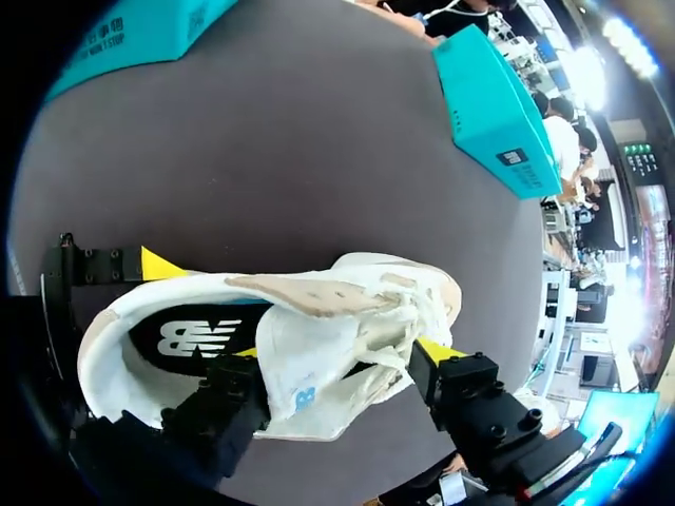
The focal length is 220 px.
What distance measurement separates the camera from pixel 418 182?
25.6 centimetres

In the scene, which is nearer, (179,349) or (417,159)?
(179,349)

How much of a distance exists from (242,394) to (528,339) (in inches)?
33.13

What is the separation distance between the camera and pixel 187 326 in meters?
0.101

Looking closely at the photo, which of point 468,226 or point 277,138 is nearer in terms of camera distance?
point 277,138

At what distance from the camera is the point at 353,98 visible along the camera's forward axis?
212 millimetres

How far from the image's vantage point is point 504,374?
1.444ft

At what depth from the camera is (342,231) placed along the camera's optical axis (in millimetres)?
204

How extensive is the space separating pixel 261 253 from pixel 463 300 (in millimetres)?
285

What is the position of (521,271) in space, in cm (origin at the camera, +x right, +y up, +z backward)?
(44.3, -3.2, -46.0)

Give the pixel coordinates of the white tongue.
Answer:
(327, 369)

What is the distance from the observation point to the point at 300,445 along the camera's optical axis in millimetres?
174

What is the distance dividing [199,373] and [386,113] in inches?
12.80

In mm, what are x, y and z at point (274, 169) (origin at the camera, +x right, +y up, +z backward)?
(-67, 78, -172)

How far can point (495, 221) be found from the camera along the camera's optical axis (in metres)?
0.369

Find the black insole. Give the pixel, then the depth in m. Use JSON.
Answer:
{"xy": [195, 337], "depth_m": 0.105}

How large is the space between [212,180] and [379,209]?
16.2 cm

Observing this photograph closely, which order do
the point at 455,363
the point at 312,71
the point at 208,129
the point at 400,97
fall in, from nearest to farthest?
the point at 455,363 → the point at 208,129 → the point at 312,71 → the point at 400,97

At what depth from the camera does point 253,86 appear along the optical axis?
155 mm
